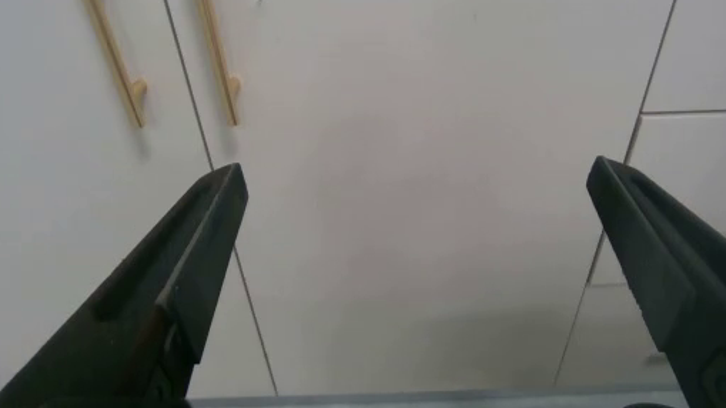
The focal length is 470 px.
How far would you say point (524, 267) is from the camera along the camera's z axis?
53.1 centimetres

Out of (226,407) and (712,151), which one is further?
(226,407)

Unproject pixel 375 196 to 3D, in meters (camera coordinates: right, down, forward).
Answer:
(0.015, -0.008, 0.469)

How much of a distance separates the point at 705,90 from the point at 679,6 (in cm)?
8.8

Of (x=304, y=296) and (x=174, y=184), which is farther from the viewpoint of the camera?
(x=304, y=296)

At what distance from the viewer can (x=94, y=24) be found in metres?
0.358

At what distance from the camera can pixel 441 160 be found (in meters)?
0.440

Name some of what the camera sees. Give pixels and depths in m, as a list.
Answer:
- pale cabinet doors (358, 77): 0.390 m

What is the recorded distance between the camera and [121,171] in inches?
17.99

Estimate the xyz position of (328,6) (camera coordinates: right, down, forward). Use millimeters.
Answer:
(-25, -151, 352)

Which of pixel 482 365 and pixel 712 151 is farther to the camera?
pixel 482 365

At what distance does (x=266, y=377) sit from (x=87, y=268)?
28.7 cm

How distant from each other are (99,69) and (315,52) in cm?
18.2

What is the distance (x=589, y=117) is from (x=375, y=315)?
0.343 m

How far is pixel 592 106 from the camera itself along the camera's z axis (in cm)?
40.1

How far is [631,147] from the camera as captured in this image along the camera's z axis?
427 millimetres

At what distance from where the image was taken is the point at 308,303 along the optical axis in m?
0.576

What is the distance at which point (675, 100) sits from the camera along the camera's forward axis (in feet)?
1.294
